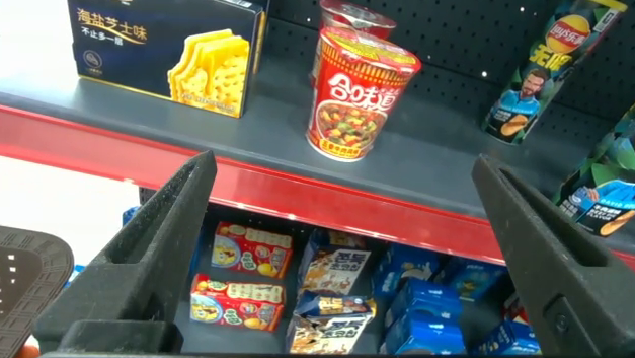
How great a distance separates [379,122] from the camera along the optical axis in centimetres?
31.1

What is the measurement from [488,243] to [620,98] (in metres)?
0.47

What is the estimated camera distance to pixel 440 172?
0.37 m

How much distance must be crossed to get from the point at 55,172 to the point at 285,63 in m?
0.33

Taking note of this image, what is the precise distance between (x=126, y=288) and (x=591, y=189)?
0.42 meters

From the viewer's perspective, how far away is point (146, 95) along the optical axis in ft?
1.05

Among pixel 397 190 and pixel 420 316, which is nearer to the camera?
pixel 397 190

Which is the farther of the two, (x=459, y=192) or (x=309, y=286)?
(x=309, y=286)

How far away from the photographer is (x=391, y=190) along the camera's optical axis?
1.035 feet

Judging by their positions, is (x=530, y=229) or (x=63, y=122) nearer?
(x=530, y=229)

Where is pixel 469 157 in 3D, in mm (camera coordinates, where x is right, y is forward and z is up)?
(197, 430, 27)

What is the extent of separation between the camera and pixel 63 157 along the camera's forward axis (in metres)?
0.27

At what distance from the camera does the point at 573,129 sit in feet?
1.97

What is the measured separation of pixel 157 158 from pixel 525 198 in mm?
265

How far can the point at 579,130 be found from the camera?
60.1cm

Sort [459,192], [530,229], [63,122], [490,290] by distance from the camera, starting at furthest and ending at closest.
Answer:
[490,290] > [459,192] > [63,122] > [530,229]

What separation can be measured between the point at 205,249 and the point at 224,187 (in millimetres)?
416

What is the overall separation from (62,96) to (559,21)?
555 mm

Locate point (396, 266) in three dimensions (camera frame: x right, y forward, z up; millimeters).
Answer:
(163, 684, -179)

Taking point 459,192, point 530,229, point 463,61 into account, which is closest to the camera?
point 530,229

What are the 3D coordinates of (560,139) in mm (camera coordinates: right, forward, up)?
(436, 594, 71)

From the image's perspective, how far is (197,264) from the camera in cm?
63.8

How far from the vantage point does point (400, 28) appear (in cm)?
50.4
